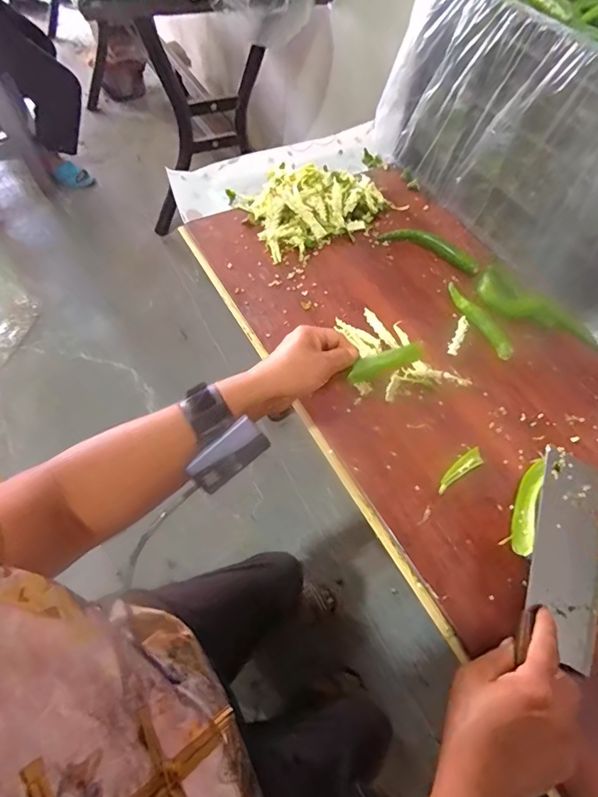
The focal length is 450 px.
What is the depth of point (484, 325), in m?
0.59
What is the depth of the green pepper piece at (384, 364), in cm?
46.6
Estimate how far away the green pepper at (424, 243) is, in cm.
65.6
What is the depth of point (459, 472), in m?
0.48
